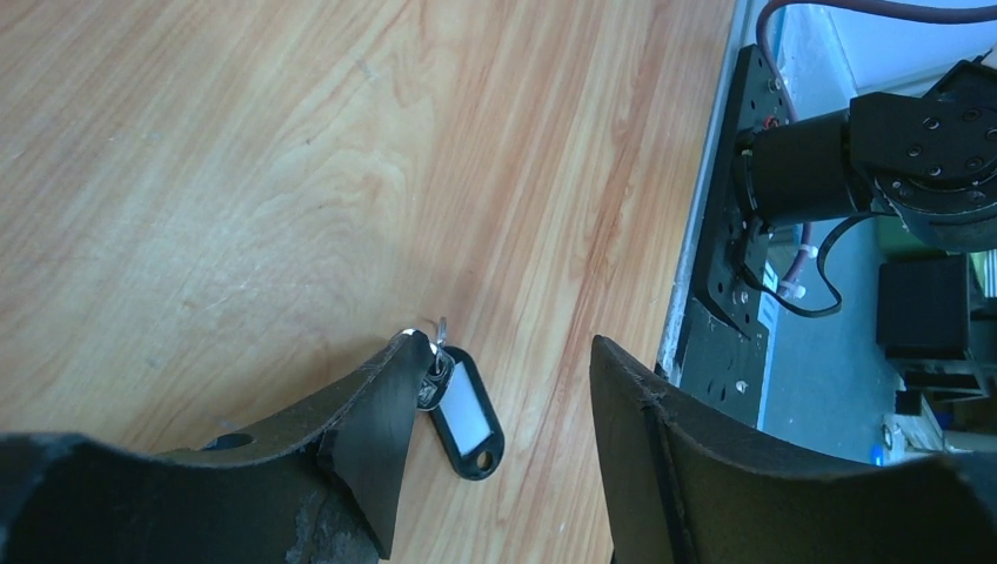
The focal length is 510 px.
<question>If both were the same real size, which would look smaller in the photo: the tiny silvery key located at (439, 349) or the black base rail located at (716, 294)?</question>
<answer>The black base rail</answer>
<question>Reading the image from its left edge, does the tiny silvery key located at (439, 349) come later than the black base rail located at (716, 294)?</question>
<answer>No</answer>
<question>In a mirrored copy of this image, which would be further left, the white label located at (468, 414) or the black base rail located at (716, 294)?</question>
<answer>The black base rail</answer>
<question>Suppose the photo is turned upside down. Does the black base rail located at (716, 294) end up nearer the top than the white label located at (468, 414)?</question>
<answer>No</answer>
